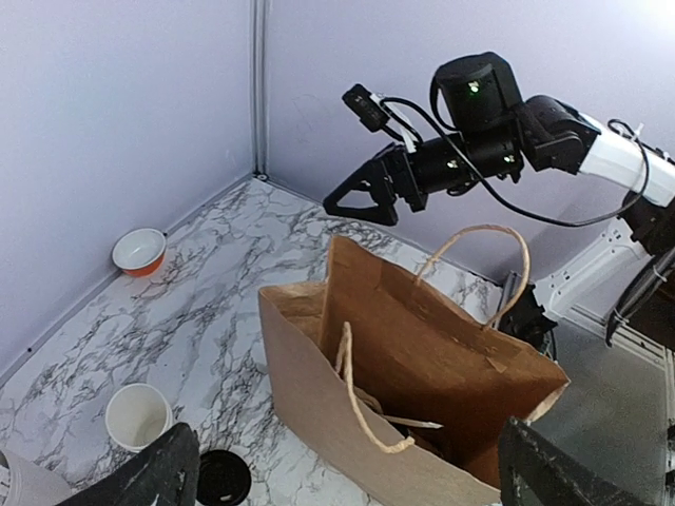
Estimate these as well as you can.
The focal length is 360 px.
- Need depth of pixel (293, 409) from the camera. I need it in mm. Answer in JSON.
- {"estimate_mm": 397}
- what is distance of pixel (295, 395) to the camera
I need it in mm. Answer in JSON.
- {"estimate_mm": 354}
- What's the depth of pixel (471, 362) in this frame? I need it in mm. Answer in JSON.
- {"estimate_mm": 320}
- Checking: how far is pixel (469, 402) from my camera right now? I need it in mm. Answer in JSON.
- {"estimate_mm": 351}
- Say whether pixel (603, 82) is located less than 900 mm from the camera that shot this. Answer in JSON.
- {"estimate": true}
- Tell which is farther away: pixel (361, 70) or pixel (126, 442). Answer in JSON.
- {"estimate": "pixel (361, 70)"}
